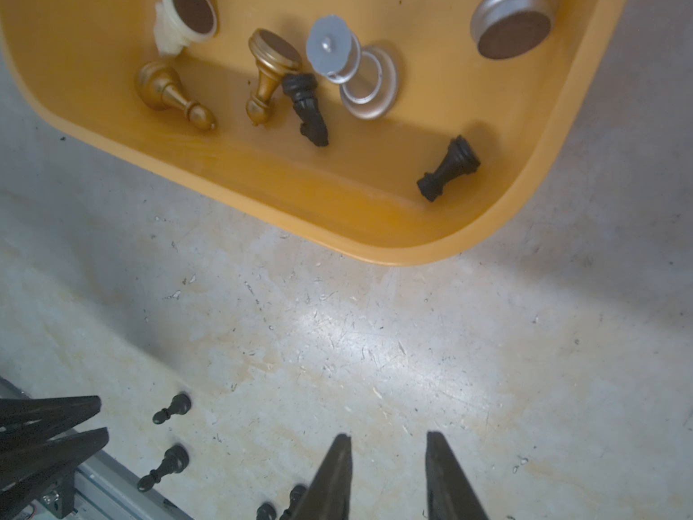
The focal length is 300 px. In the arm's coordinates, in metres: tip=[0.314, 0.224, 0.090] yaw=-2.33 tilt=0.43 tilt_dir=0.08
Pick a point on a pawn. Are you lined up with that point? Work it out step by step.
Pawn: at (459, 163)
Where the gripper would land: (437, 335)
Error right in the image ≈ 0.010 m
Error up in the image ≈ 0.082 m
Image right, in the arm's axes = (cos(yaw), sin(yaw)) = (cos(-2.33), sin(-2.33)) = (-0.688, -0.725)
Image up, in the arm's axes = (-sin(yaw), cos(yaw)) = (0.725, -0.688)
Move = error right × image right + error up × image up = 0.010 × (-0.688, -0.725) + 0.082 × (0.725, -0.688) = (0.053, -0.064) m
Goal = tip + move = (0.314, 0.224) + (0.053, -0.064) = (0.367, 0.160) m
Length of the move = √(0.053² + (-0.064)²) = 0.083 m
Lined up (within 0.02 m)? 0.083 ≥ 0.02, so no
